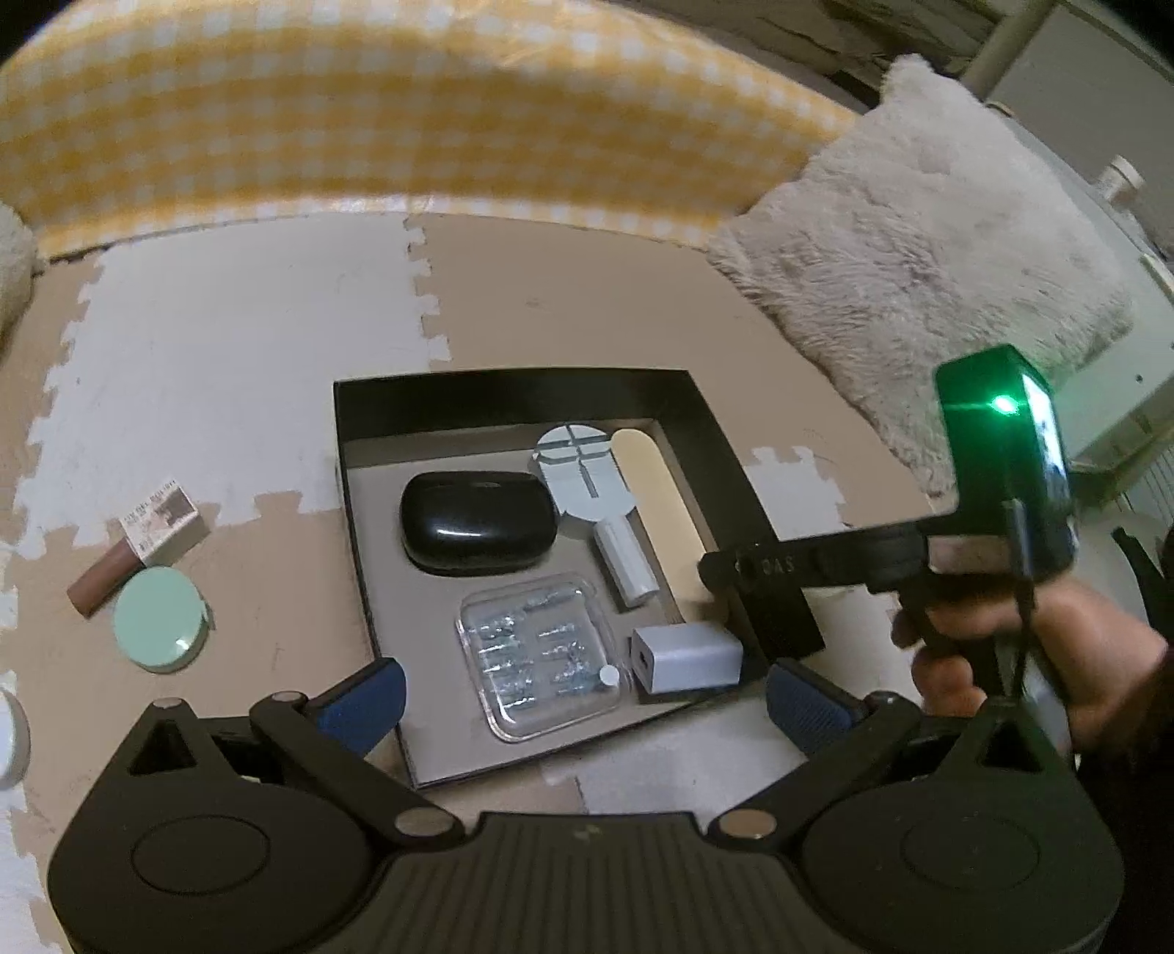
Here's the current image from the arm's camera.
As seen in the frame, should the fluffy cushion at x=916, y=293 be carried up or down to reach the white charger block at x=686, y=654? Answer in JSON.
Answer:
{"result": "down"}
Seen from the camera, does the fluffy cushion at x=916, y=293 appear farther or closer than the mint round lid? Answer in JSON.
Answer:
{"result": "farther"}
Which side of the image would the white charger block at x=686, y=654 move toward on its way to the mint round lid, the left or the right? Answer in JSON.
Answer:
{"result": "left"}
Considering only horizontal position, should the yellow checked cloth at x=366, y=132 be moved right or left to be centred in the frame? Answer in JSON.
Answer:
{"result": "right"}
